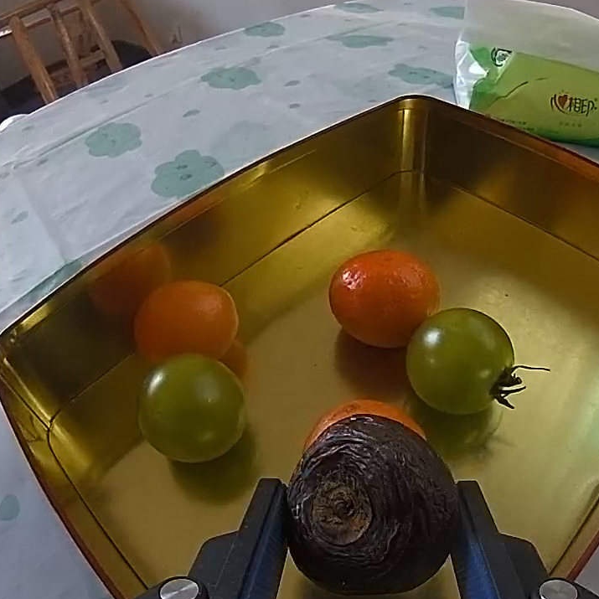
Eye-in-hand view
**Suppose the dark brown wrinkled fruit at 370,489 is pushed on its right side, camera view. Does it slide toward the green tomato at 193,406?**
yes

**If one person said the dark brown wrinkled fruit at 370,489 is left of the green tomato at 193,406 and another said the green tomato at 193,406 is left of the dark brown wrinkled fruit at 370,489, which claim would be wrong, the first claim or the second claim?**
the first claim

